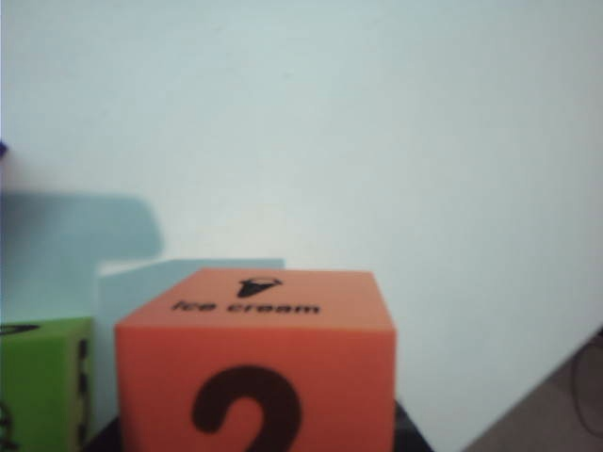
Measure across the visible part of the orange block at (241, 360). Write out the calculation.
Real size ≈ 4.8 cm
Opposite edges: (118, 360), (394, 360)
Apparent size = 394 - 118 = 276 px
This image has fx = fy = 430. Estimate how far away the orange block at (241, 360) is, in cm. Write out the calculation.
Distance from the camera = focal length × real size / apparent size = 430 × 4.8 / 276 = 7.5 cm
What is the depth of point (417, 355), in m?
0.200
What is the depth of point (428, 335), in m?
0.203
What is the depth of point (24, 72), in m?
0.157
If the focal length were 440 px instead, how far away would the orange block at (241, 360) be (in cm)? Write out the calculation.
Distance from the camera = focal length × real size / apparent size = 440 × 4.8 / 276 = 7.7 cm
